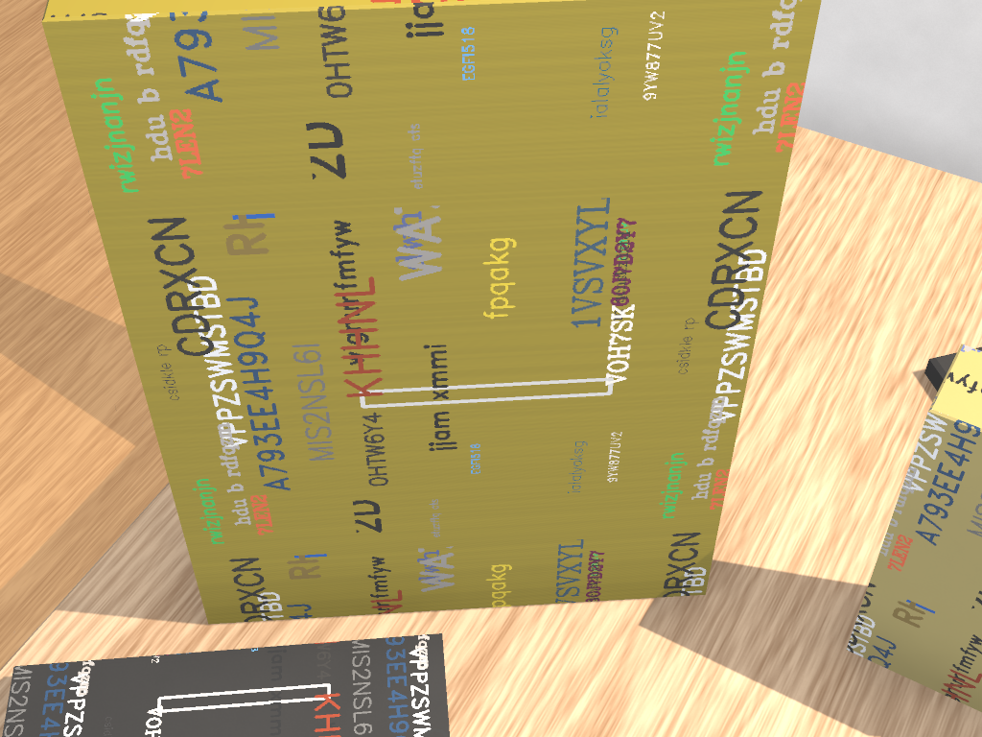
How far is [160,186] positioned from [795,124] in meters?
0.189

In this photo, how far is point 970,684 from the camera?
0.548 metres

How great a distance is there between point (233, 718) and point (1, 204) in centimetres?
167.9

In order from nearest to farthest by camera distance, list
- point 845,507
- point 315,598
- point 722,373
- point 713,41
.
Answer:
point 713,41 < point 722,373 < point 315,598 < point 845,507

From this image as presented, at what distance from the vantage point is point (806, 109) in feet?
2.647

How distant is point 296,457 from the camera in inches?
20.02

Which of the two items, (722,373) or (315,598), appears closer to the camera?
(722,373)

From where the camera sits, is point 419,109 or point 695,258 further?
point 695,258

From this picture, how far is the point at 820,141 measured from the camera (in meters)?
0.807

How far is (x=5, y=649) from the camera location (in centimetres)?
154.0

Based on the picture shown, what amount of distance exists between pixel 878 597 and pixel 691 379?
0.127 meters

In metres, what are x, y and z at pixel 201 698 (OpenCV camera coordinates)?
(-0.114, 0.130, 0.550)

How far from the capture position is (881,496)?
630mm

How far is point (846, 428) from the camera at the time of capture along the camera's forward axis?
65.8 centimetres

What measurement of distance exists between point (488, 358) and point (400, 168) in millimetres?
88

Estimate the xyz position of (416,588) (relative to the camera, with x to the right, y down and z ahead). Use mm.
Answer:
(-31, 91, 575)

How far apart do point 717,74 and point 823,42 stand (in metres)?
0.405

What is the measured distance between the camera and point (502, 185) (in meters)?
0.422

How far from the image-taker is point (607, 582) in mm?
582

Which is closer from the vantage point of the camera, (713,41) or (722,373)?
(713,41)

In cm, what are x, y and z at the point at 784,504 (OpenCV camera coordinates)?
(13.3, 6.1, 62.7)

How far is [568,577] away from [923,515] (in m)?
0.149

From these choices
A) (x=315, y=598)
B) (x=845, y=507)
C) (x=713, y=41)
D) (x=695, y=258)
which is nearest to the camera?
(x=713, y=41)
